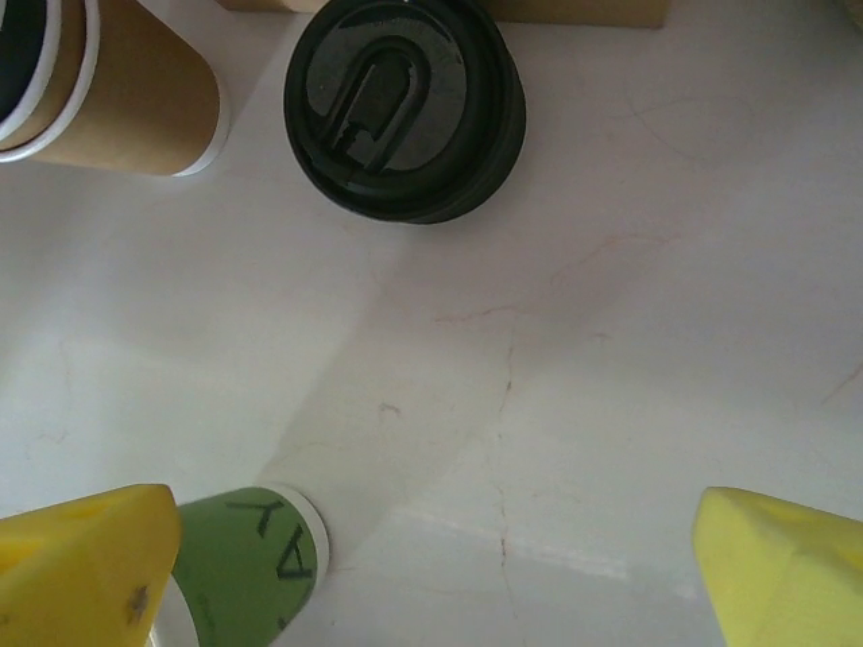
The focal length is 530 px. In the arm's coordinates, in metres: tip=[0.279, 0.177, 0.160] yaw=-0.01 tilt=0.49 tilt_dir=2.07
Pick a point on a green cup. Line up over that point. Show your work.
Green cup: at (250, 573)
Going straight down, the gripper lands at: (518, 387)
Gap right in the image ~ -0.092 m
Gap up in the image ~ -0.065 m
Image right, in the arm's axes = (cos(yaw), sin(yaw)) = (cos(-0.01), sin(-0.01)) = (1.000, -0.010)
Image up, in the arm's axes = (-sin(yaw), cos(yaw)) = (0.010, 1.000)
Move = gap right * image right + gap up * image up = -0.092 * (1.000, -0.010) + (-0.065) * (0.010, 1.000) = (-0.093, -0.064) m
New position = tip + move = (0.279, 0.177) + (-0.093, -0.064) = (0.186, 0.113) m
Length of the move = sqrt((-0.093)**2 + (-0.064)**2) = 0.113 m
Lined up already (within 0.02 m)? 0.113 >= 0.02, so no
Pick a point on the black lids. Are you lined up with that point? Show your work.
Black lids: at (402, 105)
Going straight down, the gripper lands at: (518, 387)
Gap right in the image ~ -0.036 m
Gap up in the image ~ 0.108 m
Image right, in the arm's axes = (cos(yaw), sin(yaw)) = (cos(-0.01), sin(-0.01)) = (1.000, -0.010)
Image up, in the arm's axes = (-sin(yaw), cos(yaw)) = (0.010, 1.000)
Move = gap right * image right + gap up * image up = -0.036 * (1.000, -0.010) + 0.108 * (0.010, 1.000) = (-0.035, 0.108) m
New position = tip + move = (0.279, 0.177) + (-0.035, 0.108) = (0.244, 0.285) m
Length of the move = sqrt((-0.035)**2 + 0.108**2) = 0.114 m
Lined up (within 0.02 m)? 0.114 >= 0.02, so no
